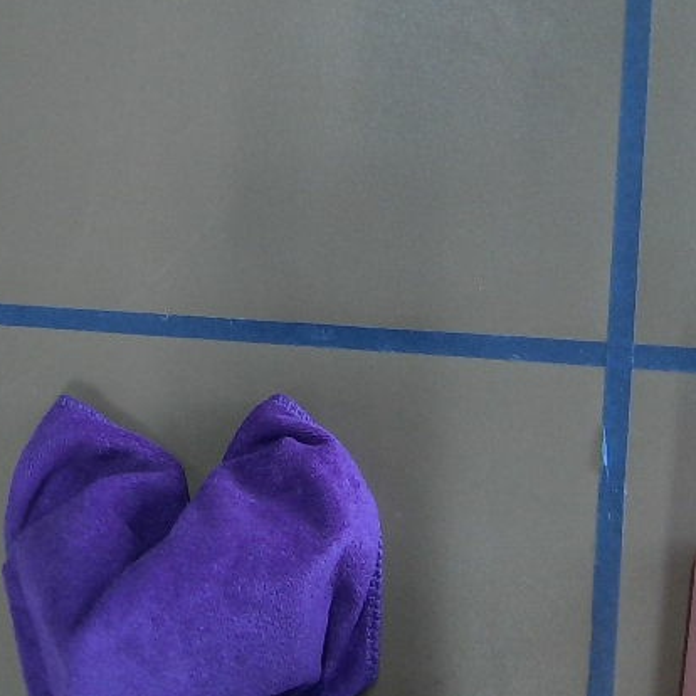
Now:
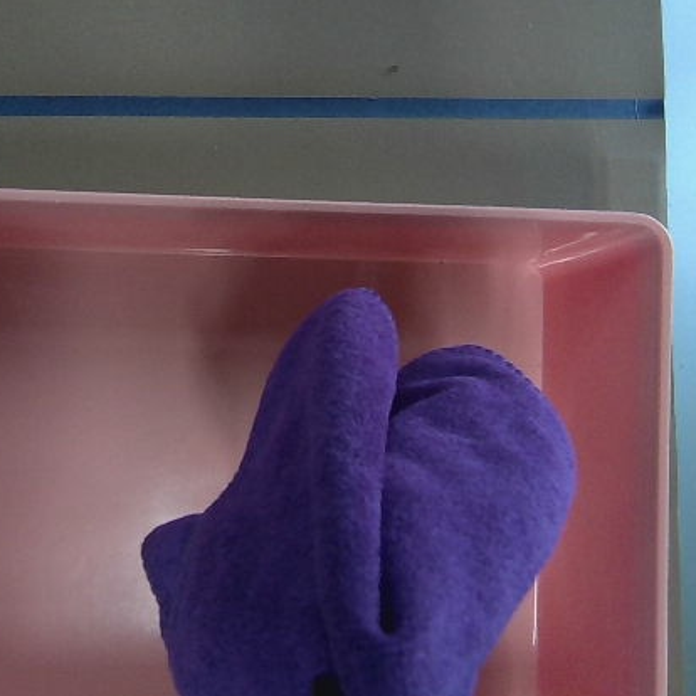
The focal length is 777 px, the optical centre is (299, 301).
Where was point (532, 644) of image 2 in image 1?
out of view
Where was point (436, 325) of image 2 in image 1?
out of view
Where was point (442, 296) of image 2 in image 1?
out of view
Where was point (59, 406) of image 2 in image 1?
out of view
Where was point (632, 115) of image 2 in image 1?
out of view
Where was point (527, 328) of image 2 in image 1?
out of view
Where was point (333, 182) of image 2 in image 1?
out of view
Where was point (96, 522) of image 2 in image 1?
out of view
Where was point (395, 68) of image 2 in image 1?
out of view
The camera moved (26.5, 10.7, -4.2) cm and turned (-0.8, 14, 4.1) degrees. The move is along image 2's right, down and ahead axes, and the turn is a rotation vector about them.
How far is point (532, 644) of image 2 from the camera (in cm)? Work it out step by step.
Same point in image 1: out of view, so can't triangulate
Depth by eye ≈ 39.4 cm
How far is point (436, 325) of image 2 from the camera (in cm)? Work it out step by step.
Same point in image 1: out of view, so can't triangulate
Depth by eye ≈ 39.3 cm
